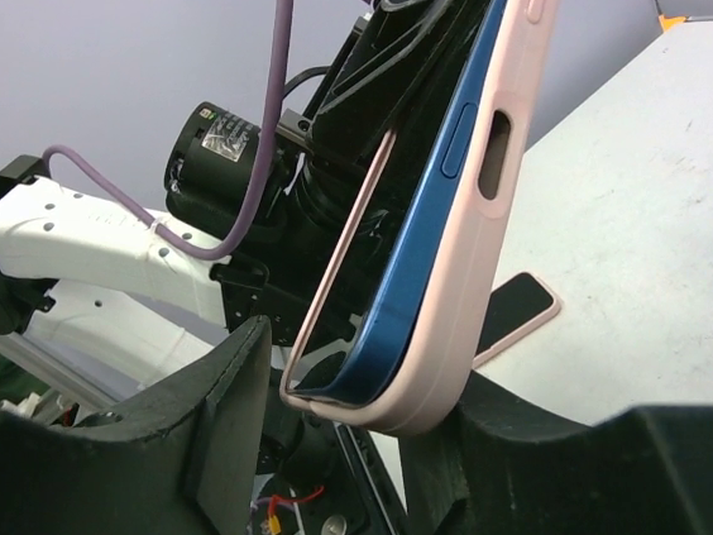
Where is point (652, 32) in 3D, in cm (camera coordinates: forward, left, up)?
(80.0, -47.2, 37.5)

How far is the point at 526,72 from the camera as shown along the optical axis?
102mm

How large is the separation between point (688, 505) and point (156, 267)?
1.086 feet

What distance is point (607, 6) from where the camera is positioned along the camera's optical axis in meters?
0.76

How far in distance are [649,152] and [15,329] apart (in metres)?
0.68

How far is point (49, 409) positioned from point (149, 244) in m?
1.13

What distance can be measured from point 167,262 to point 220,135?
0.10 meters

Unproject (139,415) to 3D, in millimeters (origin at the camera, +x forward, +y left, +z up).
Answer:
(74, 33, -22)

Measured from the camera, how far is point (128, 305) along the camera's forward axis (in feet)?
1.43

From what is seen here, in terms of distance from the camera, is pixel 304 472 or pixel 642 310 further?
pixel 304 472

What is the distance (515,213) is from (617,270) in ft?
0.62

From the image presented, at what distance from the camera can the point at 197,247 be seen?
1.015ft

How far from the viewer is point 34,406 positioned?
1239 mm

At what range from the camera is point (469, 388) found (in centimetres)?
9.2

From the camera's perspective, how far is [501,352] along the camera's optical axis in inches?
20.56

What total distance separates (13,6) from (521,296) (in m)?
0.65

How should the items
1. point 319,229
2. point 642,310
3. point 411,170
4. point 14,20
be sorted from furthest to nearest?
point 14,20, point 642,310, point 319,229, point 411,170

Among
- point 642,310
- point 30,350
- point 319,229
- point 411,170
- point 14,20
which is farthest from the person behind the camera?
point 30,350

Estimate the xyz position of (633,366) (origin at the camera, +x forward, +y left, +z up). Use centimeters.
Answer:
(42.6, -23.5, -8.3)

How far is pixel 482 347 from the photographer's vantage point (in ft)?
1.74

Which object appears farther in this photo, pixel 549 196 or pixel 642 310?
pixel 549 196

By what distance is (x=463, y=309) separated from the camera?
0.09m

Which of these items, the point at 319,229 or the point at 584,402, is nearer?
the point at 319,229
